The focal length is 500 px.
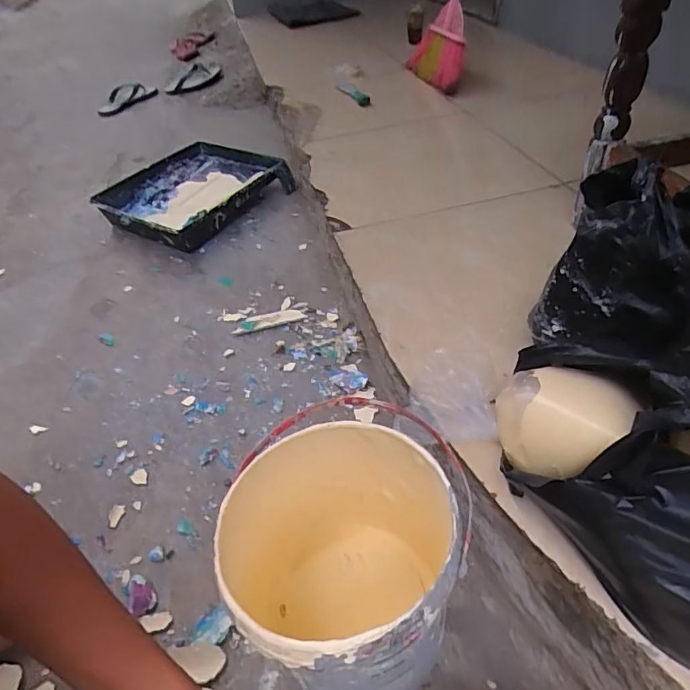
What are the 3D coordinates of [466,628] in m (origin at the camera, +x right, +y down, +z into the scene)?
(0.118, 0.275, 0.490)

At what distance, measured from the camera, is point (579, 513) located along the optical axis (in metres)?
0.35

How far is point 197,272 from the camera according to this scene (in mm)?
1010

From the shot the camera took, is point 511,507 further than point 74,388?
No

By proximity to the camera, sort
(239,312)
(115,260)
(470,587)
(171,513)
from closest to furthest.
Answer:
(470,587) < (171,513) < (239,312) < (115,260)

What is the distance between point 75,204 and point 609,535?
50.20 inches

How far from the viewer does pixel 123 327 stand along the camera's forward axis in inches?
34.98

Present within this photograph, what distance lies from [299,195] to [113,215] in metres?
0.40

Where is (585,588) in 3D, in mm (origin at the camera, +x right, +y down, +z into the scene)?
(177, 180, 371)

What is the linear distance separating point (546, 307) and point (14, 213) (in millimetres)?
1277

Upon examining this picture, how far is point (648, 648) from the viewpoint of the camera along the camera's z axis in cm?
33.9

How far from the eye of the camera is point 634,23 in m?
0.61

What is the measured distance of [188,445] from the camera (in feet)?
2.22

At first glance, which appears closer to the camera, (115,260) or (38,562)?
(38,562)

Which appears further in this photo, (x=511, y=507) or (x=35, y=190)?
(x=35, y=190)

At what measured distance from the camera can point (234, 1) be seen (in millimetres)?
2095

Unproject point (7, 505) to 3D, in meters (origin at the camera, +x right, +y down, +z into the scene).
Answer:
(-0.222, 0.105, 0.332)

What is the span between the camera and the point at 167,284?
97.6cm

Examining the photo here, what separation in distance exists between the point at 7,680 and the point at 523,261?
71.1 centimetres

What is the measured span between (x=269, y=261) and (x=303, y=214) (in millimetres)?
181

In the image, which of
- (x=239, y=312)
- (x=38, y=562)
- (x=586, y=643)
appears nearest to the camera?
(x=38, y=562)

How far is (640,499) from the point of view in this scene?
1.037 feet

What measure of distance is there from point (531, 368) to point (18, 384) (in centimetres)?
76.0
